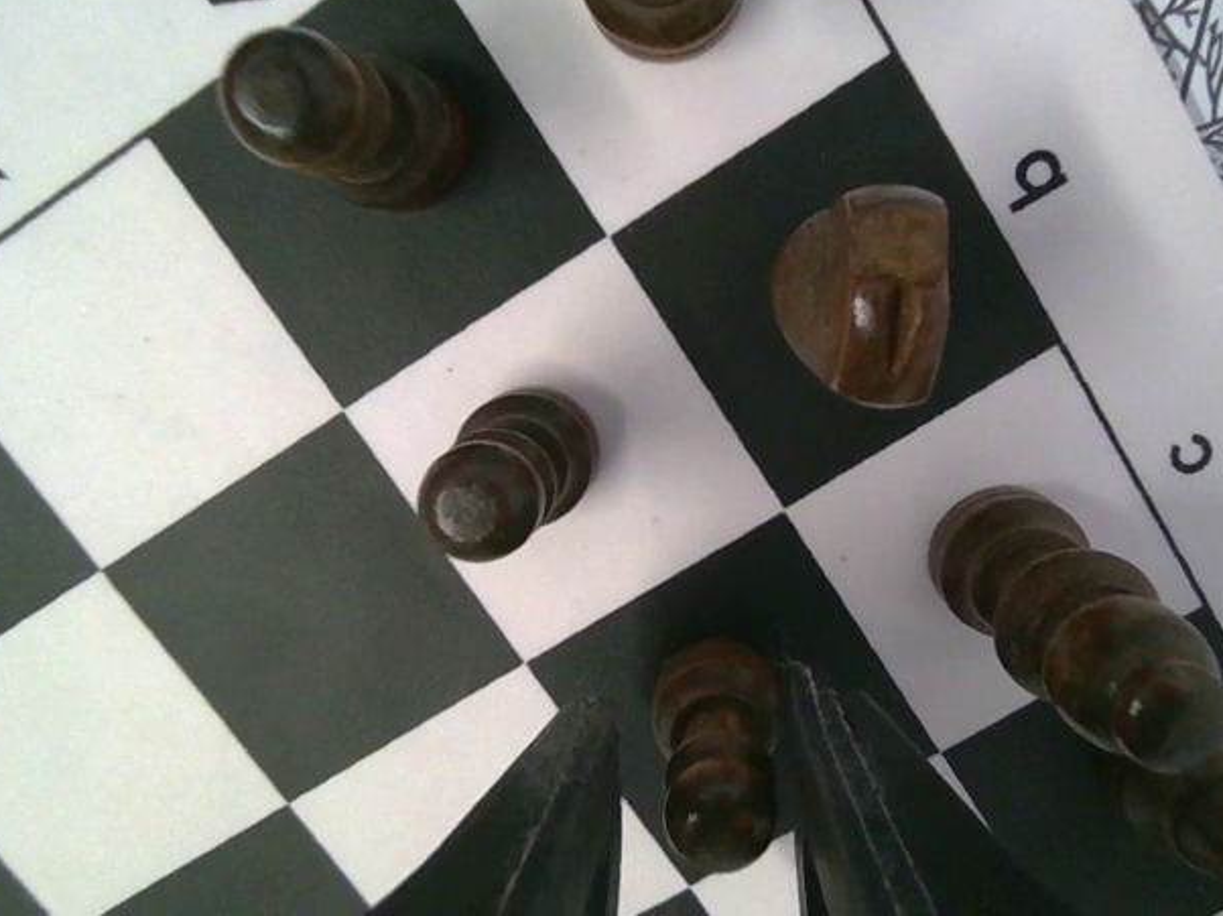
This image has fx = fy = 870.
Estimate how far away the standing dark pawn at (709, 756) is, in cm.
9.1
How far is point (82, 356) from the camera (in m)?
0.100
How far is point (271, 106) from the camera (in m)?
0.069
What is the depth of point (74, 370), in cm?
10.0
